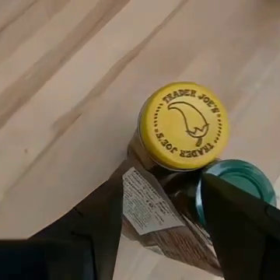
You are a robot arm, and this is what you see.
Give the distance from the end effector fingertips to the yellow-lidded jar @ (182,124). No need to be exact. Answer: 4 cm
